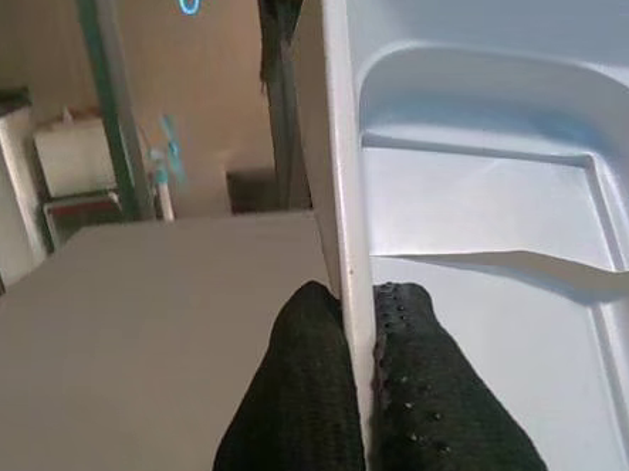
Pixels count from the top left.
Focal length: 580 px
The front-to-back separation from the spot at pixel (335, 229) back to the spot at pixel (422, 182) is 4 centimeters.
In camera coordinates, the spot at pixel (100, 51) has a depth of 128 centimeters.
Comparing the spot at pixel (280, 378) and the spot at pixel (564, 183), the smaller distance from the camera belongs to the spot at pixel (280, 378).
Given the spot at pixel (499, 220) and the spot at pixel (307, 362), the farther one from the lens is the spot at pixel (499, 220).
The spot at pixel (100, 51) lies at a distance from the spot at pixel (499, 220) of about 133 centimeters.
